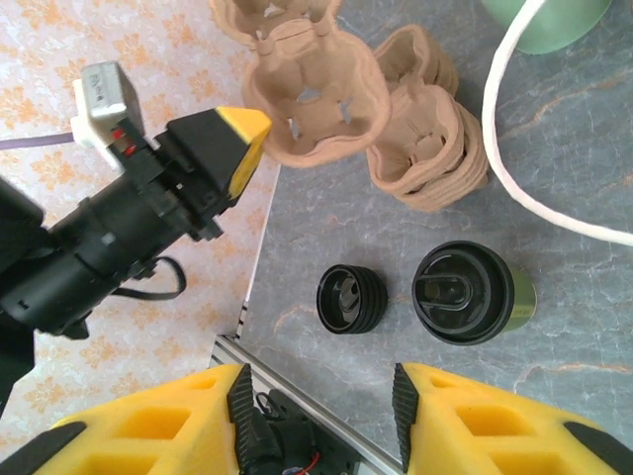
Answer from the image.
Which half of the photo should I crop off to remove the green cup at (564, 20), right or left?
Right
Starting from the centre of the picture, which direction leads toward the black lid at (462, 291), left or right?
Right
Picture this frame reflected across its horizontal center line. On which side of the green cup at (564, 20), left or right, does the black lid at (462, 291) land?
Left
